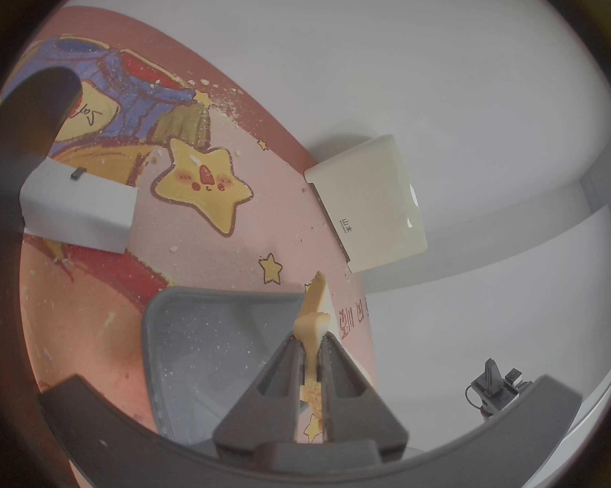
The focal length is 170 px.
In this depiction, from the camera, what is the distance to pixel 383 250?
30.3 centimetres

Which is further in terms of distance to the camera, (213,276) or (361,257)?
(361,257)

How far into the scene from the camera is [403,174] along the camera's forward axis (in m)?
0.234

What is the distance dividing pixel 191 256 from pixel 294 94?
0.248m

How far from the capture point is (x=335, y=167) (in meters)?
0.259

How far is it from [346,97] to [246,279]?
0.285 m

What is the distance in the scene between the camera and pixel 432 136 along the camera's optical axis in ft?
0.930

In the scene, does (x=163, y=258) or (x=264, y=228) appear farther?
(x=264, y=228)

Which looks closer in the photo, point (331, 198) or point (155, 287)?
point (155, 287)

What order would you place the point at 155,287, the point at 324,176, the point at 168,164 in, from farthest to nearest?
the point at 324,176
the point at 168,164
the point at 155,287

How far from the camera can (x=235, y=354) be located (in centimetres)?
9.7

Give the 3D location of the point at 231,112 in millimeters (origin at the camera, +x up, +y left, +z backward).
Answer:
(162, 91, -169)

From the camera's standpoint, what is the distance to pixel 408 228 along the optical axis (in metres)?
0.271

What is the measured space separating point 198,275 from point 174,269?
0.016 metres

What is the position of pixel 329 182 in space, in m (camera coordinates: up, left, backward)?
(0.100, -0.039, -0.270)

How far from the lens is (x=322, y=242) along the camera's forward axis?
0.950 feet

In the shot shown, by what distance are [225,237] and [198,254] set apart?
0.029 m

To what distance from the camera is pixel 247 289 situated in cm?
13.4

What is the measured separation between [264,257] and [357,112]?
0.274 meters

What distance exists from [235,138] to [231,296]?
0.168m

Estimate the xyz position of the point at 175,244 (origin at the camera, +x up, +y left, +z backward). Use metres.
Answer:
(0.000, 0.083, -0.094)

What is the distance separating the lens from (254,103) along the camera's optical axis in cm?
21.5

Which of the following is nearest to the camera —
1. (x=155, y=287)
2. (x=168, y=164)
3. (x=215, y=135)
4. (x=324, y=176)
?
(x=155, y=287)
